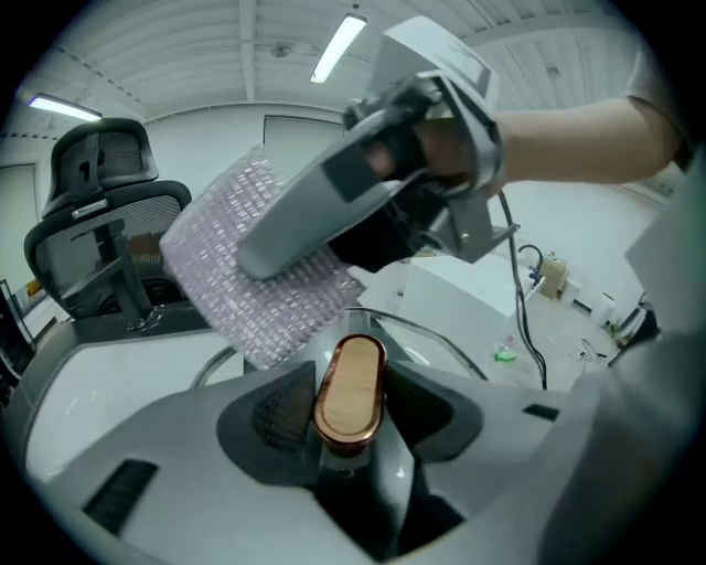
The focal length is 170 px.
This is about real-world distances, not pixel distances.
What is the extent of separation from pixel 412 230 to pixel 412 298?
1.146 m

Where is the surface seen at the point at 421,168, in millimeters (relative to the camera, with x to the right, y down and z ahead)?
(42, -68, 84)

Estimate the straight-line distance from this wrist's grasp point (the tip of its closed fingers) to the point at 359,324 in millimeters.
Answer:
121

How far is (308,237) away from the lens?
0.273 ft

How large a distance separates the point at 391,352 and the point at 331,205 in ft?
0.577

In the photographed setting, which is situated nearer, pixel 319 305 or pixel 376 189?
pixel 376 189

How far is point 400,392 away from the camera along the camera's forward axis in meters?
0.061

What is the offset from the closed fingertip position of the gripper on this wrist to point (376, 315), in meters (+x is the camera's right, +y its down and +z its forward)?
(0.029, -0.003, 0.135)

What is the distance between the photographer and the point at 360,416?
2.62 inches

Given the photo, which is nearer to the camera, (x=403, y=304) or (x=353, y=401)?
(x=353, y=401)

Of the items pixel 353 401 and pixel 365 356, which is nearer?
pixel 353 401

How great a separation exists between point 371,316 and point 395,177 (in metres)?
0.198

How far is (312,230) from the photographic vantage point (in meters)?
0.082

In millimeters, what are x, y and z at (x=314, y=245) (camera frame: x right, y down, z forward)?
(-20, -19, 86)

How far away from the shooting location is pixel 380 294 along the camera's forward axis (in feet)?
5.956

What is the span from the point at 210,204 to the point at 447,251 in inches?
6.79

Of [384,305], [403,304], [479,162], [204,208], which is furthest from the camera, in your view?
[384,305]

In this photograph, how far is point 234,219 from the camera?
93 millimetres

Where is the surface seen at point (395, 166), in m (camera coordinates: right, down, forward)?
(0.024, -0.064, 0.080)

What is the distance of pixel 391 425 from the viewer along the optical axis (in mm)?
113

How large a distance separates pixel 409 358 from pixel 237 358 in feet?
0.654

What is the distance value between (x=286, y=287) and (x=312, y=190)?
0.062m

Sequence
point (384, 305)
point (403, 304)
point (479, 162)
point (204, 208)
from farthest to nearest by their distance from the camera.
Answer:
point (384, 305), point (403, 304), point (204, 208), point (479, 162)

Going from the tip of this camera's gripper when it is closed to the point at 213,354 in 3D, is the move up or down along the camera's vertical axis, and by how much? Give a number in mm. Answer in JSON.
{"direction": "down", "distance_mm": 41}

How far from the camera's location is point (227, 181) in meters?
0.089

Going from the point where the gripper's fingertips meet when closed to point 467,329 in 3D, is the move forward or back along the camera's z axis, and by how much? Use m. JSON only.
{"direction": "forward", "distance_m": 0.684}

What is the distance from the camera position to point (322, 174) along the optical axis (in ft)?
0.231
